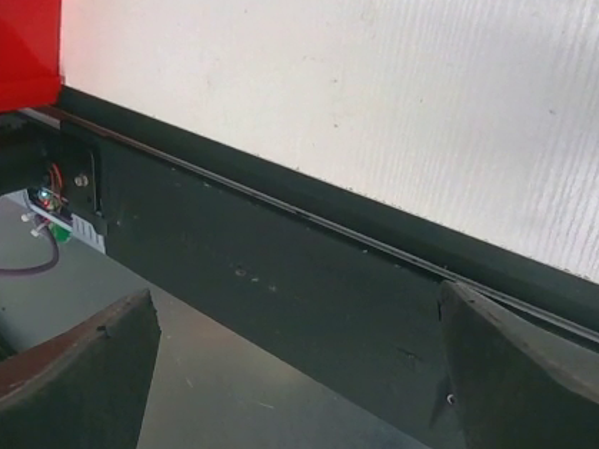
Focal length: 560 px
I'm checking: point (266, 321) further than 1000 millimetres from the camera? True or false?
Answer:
false
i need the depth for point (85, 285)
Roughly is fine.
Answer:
63 centimetres
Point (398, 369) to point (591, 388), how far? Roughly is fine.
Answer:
33 centimetres
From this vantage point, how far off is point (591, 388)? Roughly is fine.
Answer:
8 centimetres
